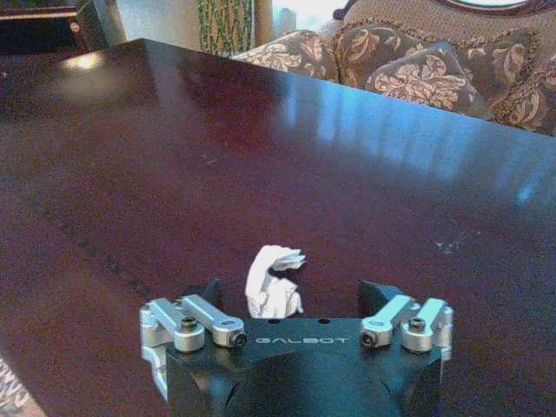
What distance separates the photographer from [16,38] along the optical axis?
5.968ft

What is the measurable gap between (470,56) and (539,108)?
288 millimetres

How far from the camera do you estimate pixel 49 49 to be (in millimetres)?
1877

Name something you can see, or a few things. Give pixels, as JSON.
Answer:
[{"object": "crumpled white paper scrap", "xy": [273, 282]}]

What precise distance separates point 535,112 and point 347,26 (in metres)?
0.770

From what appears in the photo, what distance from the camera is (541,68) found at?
1.081 m

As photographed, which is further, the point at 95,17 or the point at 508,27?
the point at 95,17

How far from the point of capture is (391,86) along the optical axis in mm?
1195

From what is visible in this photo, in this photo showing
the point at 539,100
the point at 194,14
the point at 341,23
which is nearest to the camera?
the point at 539,100

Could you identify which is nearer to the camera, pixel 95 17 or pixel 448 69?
pixel 448 69

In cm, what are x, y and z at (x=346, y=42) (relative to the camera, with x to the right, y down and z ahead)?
(29.2, -69.3, 138.2)

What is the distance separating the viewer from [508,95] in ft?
3.810

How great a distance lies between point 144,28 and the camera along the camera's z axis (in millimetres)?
2316

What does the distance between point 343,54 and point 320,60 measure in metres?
0.110

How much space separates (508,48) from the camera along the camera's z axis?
1.140 m

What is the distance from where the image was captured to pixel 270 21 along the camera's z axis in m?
2.453

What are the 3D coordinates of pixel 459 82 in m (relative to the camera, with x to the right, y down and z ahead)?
(0.615, -0.431, 1.125)

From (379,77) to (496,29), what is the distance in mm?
446
